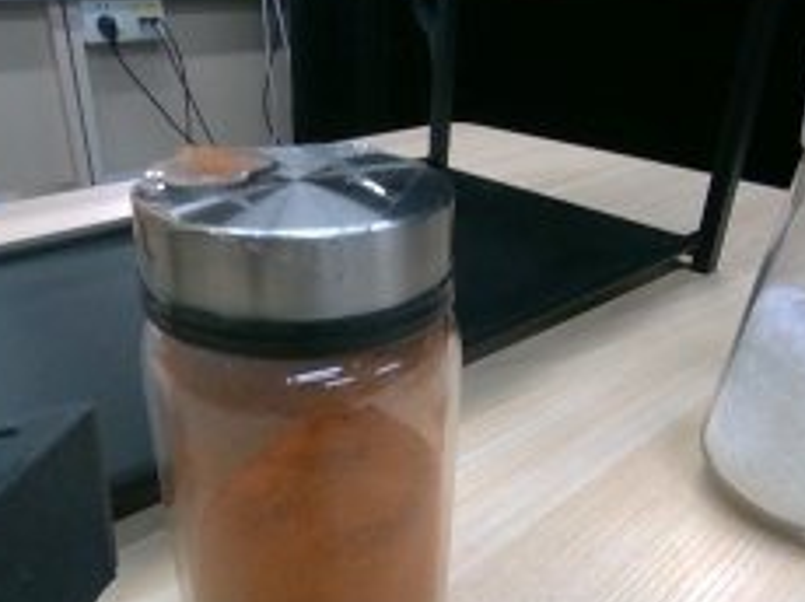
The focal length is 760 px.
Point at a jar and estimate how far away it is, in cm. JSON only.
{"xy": [292, 236], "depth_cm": 10.9}
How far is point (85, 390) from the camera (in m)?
0.26
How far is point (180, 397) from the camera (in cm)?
12.5
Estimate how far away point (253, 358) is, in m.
0.12
